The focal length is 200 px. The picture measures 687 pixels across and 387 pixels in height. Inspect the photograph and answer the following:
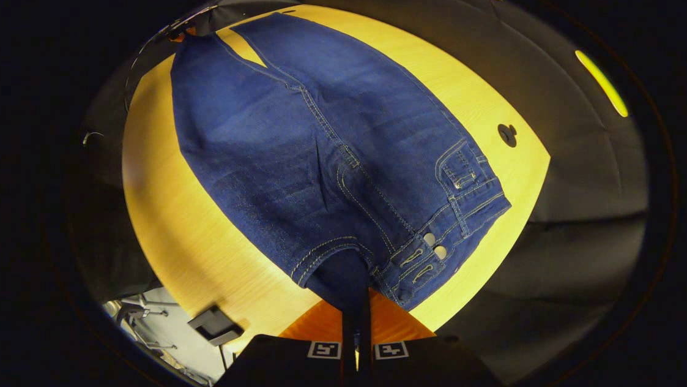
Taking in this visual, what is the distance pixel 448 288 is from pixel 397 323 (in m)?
0.15

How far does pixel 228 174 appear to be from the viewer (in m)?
0.18

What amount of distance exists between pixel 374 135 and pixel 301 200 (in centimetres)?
12.0

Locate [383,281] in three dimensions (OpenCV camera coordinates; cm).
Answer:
(3.8, 9.6, 16.9)

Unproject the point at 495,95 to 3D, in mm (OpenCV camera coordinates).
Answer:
(359, -277, 307)

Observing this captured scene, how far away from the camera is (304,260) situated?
0.438 ft

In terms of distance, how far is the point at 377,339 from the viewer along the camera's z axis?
0.216ft

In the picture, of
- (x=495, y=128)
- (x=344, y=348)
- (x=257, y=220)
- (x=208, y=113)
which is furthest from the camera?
(x=495, y=128)

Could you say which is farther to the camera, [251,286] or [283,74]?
[283,74]

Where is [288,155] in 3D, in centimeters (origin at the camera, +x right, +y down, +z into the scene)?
(-6.0, -4.8, 20.4)

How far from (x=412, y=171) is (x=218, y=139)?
0.24 m

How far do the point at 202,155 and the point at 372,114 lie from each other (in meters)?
0.22

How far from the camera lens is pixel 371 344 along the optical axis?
0.203 ft

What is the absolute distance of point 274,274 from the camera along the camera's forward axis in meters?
0.18

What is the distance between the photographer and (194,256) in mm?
169

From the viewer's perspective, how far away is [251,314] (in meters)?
0.16

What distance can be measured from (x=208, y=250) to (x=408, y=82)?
0.39m

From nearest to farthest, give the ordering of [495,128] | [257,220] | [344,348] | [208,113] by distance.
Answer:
[344,348] < [257,220] < [208,113] < [495,128]

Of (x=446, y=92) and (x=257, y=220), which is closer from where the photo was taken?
(x=257, y=220)

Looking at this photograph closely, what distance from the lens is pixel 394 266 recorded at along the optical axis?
0.568ft

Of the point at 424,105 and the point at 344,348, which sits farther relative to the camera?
the point at 424,105

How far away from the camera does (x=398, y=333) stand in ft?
0.23

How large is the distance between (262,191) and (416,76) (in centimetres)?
32.4
